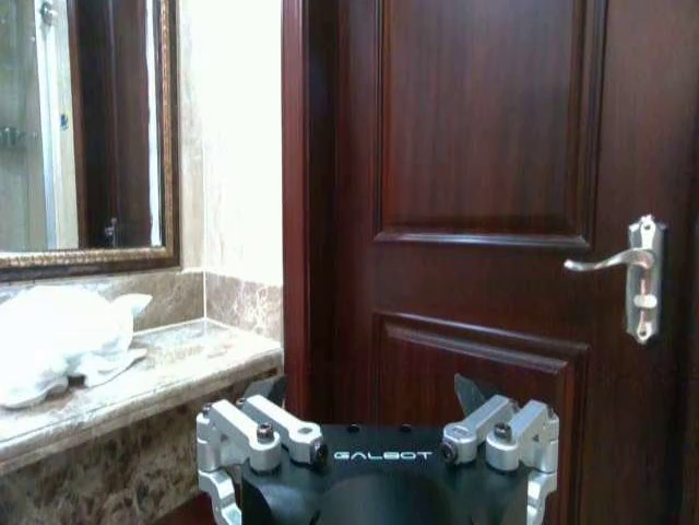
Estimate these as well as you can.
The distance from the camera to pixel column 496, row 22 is 668 mm.
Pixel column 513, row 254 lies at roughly 678 mm from the camera.
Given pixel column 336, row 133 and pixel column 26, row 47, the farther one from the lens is pixel column 26, row 47.
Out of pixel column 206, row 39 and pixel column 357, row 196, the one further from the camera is pixel column 206, row 39.
